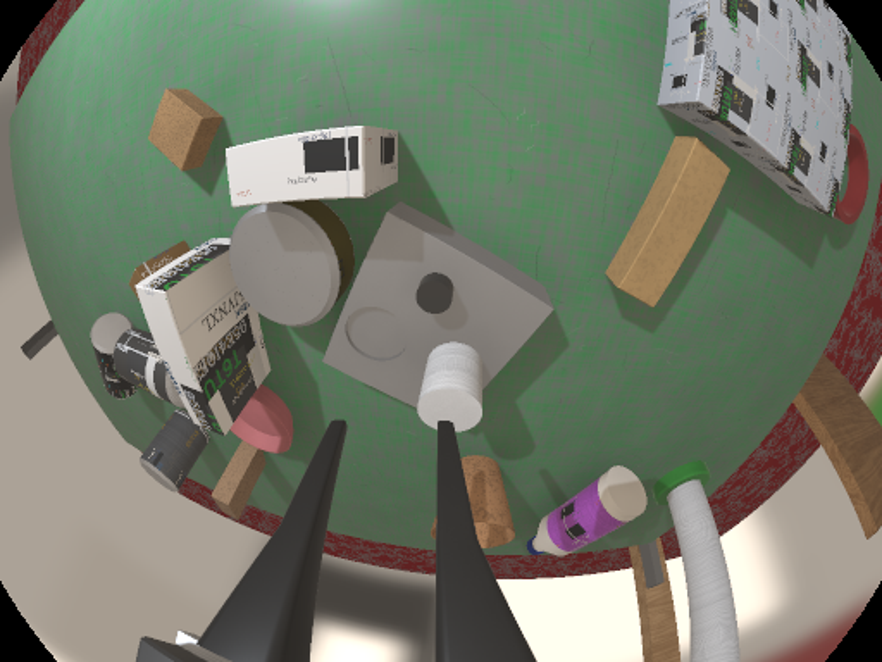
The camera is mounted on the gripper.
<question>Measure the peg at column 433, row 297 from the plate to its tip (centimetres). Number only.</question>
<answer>1.1</answer>
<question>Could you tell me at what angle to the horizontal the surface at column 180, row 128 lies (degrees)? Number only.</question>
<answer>0</answer>
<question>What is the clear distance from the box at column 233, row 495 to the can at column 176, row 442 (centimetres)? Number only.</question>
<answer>7.9</answer>
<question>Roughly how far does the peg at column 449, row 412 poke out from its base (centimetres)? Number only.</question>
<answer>4.1</answer>
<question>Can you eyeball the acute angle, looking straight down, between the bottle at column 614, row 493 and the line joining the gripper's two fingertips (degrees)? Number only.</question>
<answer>68</answer>
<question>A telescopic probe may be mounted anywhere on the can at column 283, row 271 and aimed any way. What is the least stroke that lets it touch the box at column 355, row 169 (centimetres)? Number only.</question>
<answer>0.5</answer>
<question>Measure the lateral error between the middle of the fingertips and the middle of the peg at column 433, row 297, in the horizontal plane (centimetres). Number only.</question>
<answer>2.6</answer>
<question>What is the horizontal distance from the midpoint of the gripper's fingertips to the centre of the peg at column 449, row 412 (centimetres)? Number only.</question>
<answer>3.7</answer>
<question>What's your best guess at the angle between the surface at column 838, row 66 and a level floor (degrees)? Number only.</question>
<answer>0</answer>
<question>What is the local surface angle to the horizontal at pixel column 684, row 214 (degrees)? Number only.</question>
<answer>0</answer>
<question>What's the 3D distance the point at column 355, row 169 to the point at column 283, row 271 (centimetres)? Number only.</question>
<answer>8.9</answer>
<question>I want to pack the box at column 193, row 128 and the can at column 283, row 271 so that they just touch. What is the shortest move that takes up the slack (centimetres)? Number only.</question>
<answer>7.1</answer>
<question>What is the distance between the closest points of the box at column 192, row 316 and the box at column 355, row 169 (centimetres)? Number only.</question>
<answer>5.7</answer>
